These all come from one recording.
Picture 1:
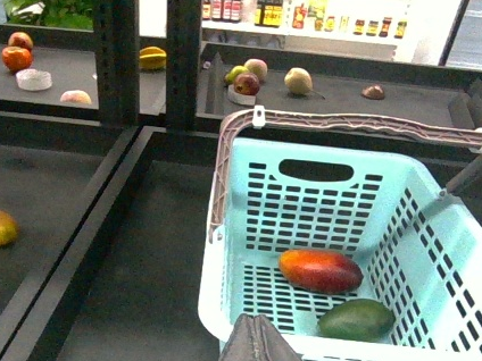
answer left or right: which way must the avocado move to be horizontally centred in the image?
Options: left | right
left

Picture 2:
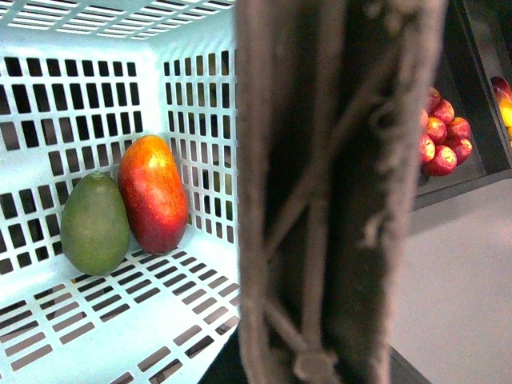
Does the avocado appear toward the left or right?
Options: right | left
left

